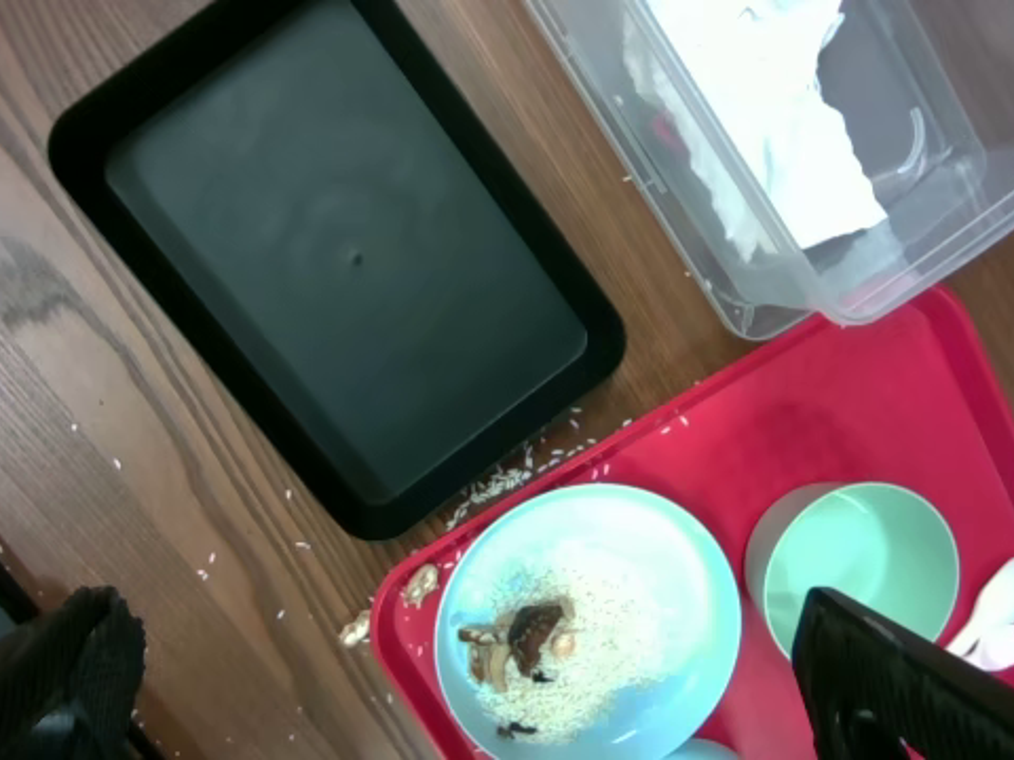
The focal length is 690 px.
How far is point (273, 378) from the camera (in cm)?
39.9
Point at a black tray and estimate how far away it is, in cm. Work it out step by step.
Location: (286, 172)
Edges: (197, 350), (484, 132)
Size in pixels = sqrt((484 - 197)^2 + (350 - 132)^2) = 360 px
Physical size ≈ 20.8 cm
Distance from the camera = focal length * physical size / size in pixels = 690 * 20.8 / 360 = 39.9 cm
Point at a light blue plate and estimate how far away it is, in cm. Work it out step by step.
Location: (620, 518)
Edges: (436, 621), (740, 621)
Size in pixels = 740 - 436 = 304 px
Physical size ≈ 18.7 cm
Distance from the camera = focal length * physical size / size in pixels = 690 * 18.7 / 304 = 42.4 cm
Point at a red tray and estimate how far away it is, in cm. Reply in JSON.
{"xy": [850, 404], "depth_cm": 43.2}
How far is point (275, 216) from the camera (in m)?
0.390
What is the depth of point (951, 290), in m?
0.433
